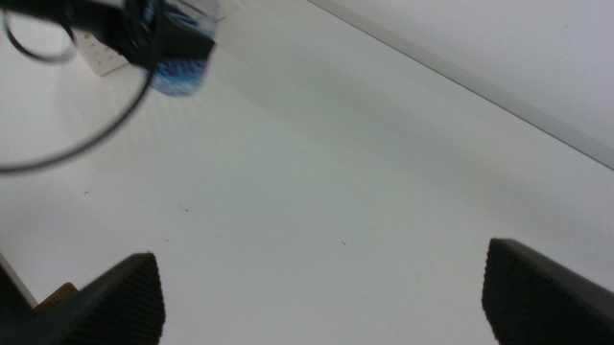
(1) How far should you strafe to line up with the bottle?
Options: 126 millimeters to the left | 126 millimeters to the right
Solution: 126 millimeters to the left
(2) How much further along its pointing direction must the tool tip go to reach the level of the bottle?
Options: 721 millimeters | 477 millimeters | 316 millimeters
Solution: 316 millimeters
(3) Point the gripper at the bottle: going by the camera picture, up or down?
Options: up | down
Solution: up
